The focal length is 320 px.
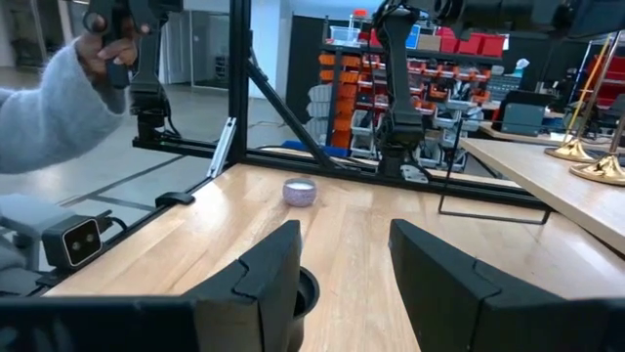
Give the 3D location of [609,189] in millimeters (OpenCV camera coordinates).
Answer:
(323, 13, 341)

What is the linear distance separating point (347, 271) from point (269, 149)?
1.663 feet

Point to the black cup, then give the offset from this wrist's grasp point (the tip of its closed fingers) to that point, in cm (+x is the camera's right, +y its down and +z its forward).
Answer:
(305, 289), offset (-1.4, 2.3, 0.8)

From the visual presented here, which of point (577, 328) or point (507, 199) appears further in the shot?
point (507, 199)

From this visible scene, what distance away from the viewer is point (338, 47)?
2.451 metres

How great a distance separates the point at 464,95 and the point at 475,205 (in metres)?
1.704

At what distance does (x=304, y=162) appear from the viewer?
0.762m

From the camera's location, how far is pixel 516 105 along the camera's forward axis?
1947 millimetres

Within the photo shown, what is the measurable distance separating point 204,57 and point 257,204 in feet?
14.441

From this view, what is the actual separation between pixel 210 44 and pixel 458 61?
3460 mm

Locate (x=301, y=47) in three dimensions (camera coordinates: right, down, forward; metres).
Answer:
(-0.147, -1.544, 3.740)

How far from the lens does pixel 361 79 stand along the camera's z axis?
2235mm

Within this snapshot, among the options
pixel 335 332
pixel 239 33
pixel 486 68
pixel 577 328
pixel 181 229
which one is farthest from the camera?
pixel 486 68

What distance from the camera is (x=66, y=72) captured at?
367 mm

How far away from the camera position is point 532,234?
548mm

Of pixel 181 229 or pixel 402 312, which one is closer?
pixel 402 312

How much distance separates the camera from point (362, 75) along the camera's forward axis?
2.231 meters

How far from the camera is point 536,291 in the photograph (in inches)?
2.36
